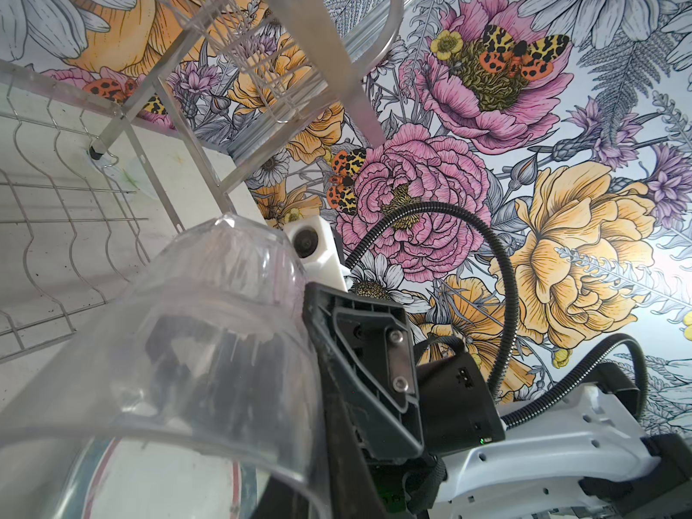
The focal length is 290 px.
Of pixel (599,242) and pixel (77,81), the one nearer the lens is pixel (77,81).
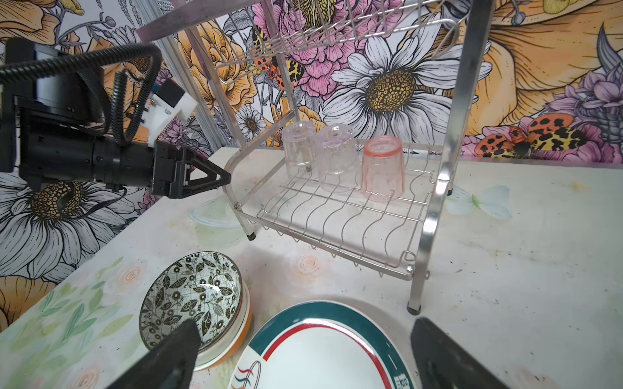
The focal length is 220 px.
Of pixel (480,255) and pixel (59,309), the one nearer the lens is pixel (480,255).
